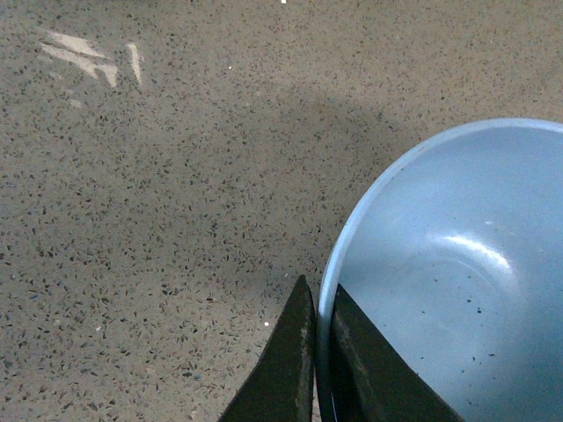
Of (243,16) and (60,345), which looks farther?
(243,16)

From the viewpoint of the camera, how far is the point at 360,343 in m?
0.072

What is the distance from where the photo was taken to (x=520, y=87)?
0.879 feet

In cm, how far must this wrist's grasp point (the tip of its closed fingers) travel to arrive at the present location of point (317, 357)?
2.4

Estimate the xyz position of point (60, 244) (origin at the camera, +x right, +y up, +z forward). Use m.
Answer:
(-0.110, -0.014, 0.174)

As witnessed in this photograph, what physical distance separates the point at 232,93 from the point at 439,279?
0.157 meters

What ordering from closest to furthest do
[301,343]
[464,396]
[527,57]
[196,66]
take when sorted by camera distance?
[301,343], [464,396], [196,66], [527,57]

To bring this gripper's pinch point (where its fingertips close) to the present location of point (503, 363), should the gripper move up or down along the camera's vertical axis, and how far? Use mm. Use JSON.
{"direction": "down", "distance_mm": 37}

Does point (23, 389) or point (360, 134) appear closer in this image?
point (23, 389)

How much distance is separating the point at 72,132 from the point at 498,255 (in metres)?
0.217

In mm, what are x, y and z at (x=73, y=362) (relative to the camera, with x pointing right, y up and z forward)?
(-96, -68, 161)

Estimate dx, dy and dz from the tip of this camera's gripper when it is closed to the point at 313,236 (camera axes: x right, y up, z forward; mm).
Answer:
(10, 10, 99)

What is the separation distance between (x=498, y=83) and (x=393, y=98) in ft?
0.309

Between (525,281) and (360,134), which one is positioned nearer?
(525,281)

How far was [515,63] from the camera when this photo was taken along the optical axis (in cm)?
27.4

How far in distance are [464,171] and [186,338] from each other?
0.144 m

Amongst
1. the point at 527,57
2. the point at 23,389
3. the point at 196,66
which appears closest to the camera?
the point at 23,389

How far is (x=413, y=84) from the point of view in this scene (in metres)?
0.246

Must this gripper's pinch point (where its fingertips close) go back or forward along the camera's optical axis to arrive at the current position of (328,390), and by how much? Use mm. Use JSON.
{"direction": "back", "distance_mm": 21}

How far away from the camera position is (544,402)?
12.9 cm

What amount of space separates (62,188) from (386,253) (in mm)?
164

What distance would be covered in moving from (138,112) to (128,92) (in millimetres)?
14

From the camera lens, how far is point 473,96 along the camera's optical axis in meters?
0.255

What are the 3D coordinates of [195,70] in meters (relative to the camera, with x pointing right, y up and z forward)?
(-0.053, 0.090, 0.215)

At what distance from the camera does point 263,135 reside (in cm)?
21.2

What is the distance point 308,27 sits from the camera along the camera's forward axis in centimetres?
24.2

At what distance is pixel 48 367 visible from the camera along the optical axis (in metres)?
0.159
